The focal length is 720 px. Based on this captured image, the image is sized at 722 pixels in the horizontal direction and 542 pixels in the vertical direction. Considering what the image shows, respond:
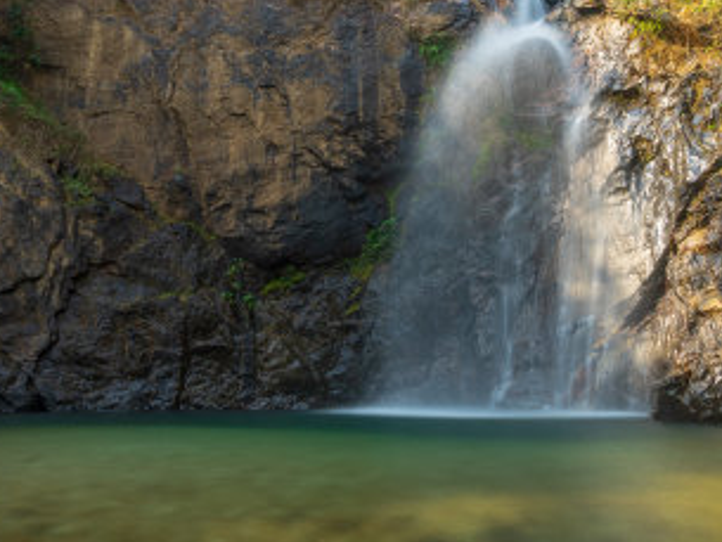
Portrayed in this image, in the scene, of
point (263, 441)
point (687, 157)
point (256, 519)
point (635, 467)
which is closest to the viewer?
point (256, 519)

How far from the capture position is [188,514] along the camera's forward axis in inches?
162

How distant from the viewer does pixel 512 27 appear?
14.5m

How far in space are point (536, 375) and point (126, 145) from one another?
8474 millimetres

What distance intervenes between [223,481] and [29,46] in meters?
11.7

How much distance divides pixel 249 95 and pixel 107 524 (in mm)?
10760

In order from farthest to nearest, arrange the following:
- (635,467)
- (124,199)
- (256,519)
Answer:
(124,199) > (635,467) > (256,519)

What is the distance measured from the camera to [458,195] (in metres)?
13.3

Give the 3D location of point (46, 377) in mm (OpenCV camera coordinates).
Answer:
(-5252, 1730, 12106)

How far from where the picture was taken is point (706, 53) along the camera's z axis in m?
11.4

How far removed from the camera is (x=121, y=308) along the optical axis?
12433mm

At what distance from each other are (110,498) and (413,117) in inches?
418

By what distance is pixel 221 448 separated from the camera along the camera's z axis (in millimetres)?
7146

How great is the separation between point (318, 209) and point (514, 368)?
4.54 meters

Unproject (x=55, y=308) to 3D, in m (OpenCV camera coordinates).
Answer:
(-5.18, 0.60, 12.18)

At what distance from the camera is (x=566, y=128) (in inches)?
494

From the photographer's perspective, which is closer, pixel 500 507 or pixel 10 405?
pixel 500 507

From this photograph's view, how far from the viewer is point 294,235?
1336 cm

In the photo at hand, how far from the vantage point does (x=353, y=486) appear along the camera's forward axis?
499 cm

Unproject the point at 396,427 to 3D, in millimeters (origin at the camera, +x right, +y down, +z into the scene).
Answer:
(441, 1939, 9375)

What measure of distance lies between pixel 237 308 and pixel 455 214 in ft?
14.3

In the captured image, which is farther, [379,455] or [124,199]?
[124,199]

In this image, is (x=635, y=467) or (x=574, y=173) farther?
(x=574, y=173)
